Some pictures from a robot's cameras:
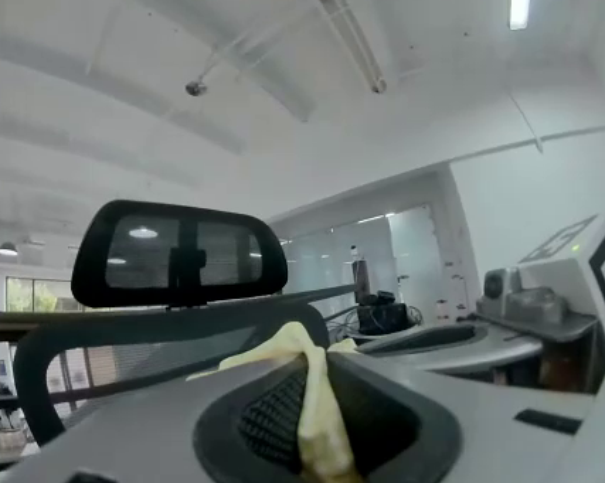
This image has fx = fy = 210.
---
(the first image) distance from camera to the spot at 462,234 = 2.13 m
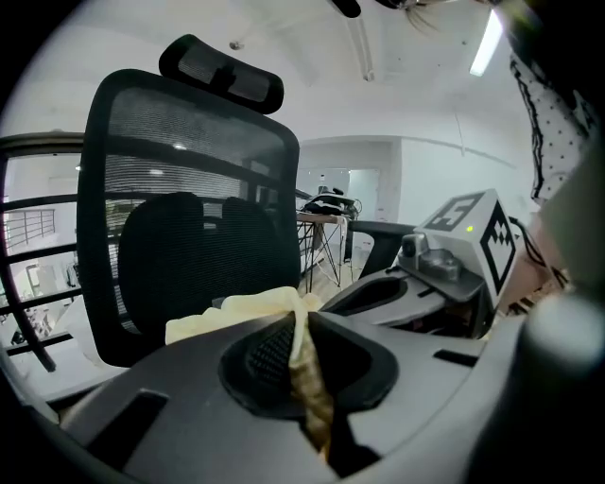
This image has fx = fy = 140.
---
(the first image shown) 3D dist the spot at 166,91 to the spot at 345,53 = 2.40 m
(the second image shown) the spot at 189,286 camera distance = 0.21 m
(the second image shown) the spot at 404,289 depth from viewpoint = 0.10 m
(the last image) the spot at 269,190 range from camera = 0.35 m
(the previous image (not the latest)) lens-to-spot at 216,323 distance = 0.35 m
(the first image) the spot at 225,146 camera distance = 3.56 m
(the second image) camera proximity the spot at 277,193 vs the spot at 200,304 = The spot at 200,304
